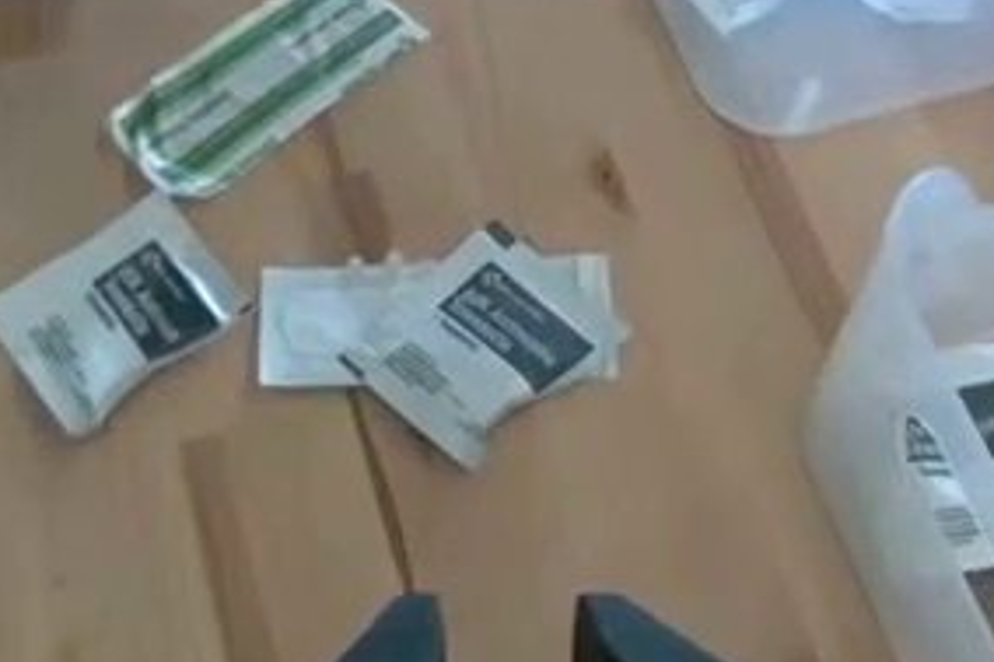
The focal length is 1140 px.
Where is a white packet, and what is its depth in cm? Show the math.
Pixel: (131, 299)
Endpoints: (27, 376), (200, 245)
Size in pixels = sqrt((200 - 27)^2 + (376 - 245)^2) = 217 px
Physical size ≈ 5.5 cm
Depth = focal length * physical size / size in pixels = 1140 * 5.5 / 217 = 28.9 cm
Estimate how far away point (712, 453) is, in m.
0.282
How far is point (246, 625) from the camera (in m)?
0.266
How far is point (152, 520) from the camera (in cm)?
27.5
